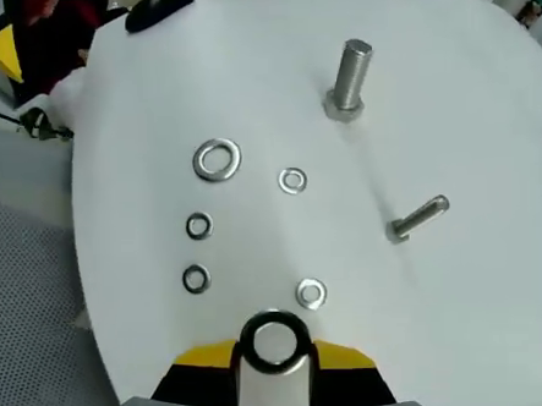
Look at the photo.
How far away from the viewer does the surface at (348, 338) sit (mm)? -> 144mm
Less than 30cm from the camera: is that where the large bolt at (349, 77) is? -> yes
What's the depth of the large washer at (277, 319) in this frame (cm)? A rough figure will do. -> 12cm
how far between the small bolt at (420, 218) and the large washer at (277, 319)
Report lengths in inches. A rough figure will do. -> 4in
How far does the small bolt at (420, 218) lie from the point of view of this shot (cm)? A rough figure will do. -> 13cm
